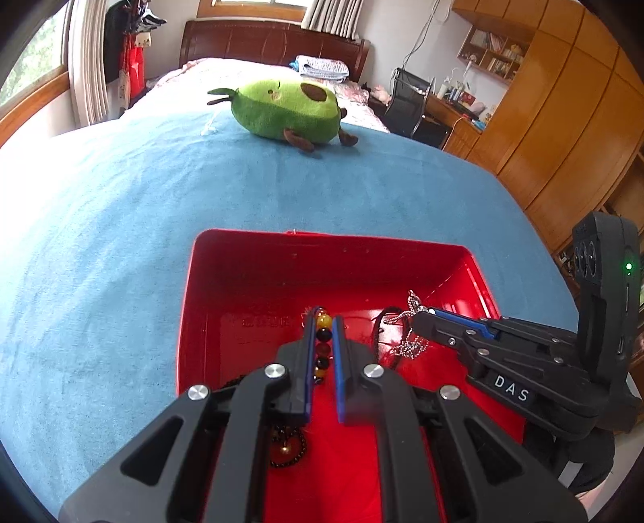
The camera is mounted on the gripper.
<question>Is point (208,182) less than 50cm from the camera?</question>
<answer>yes</answer>
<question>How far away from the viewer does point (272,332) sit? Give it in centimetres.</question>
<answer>19.4cm</answer>
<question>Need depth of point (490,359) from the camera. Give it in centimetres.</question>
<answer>9.7cm</answer>
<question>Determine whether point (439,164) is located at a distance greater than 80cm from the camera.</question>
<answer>no</answer>
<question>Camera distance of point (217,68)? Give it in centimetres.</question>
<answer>138.0cm</answer>
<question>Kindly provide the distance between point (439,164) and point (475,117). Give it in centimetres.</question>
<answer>219.5cm</answer>
